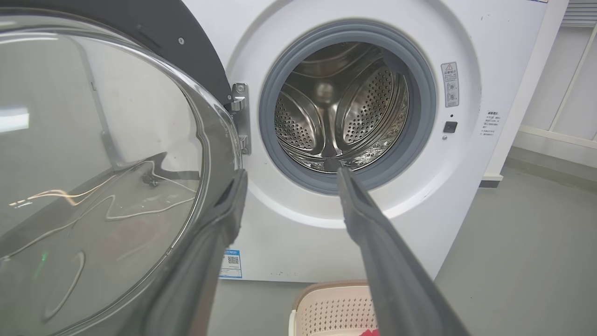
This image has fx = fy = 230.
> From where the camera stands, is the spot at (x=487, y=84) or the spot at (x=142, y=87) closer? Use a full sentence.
In the depth comparison of the spot at (x=487, y=84) and the spot at (x=142, y=87), the closer one is the spot at (x=142, y=87).
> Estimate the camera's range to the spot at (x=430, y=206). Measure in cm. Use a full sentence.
The camera sees the spot at (x=430, y=206) at a depth of 50.6cm.
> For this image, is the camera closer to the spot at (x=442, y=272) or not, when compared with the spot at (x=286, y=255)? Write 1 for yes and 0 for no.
0
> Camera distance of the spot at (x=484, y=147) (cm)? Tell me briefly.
The depth of the spot at (x=484, y=147) is 44.1cm.
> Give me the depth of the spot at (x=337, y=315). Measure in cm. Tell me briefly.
The spot at (x=337, y=315) is at a depth of 52.2cm.
